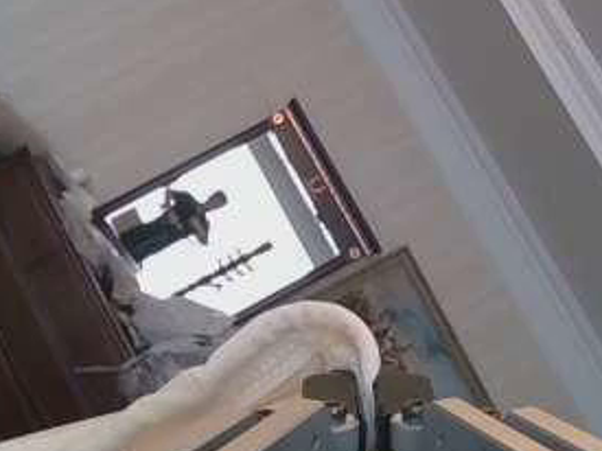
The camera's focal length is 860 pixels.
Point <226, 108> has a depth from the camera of 12.0ft.
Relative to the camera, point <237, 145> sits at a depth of 11.7ft.
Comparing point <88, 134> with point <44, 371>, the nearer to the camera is point <44, 371>.
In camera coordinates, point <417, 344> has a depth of 11.6ft.
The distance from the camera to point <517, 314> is 11.7ft.
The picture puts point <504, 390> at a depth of 11.6ft.
